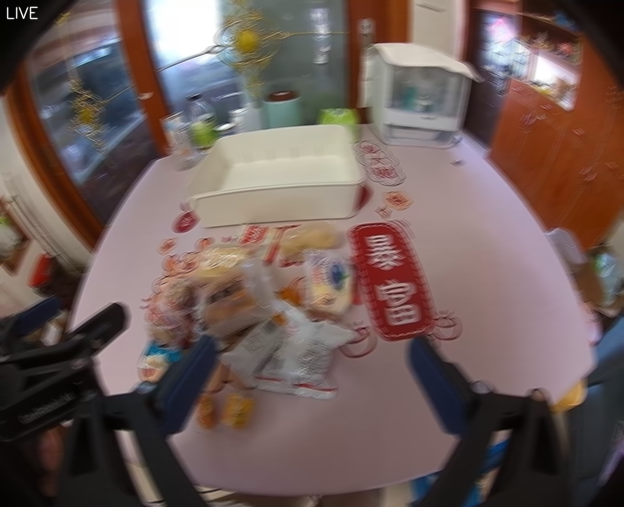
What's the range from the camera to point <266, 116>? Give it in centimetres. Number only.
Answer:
58
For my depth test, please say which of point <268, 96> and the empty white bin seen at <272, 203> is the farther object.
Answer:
point <268, 96>
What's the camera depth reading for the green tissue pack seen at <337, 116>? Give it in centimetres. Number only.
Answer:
55
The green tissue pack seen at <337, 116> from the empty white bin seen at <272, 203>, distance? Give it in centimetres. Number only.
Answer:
37
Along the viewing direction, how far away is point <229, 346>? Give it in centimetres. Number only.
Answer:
30
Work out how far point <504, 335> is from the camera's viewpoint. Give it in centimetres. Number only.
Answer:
27
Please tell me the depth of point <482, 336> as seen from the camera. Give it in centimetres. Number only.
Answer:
28
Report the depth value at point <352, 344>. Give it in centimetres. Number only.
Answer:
29
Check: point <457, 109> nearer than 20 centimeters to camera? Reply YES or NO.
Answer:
NO
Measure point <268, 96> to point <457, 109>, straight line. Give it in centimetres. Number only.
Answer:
54
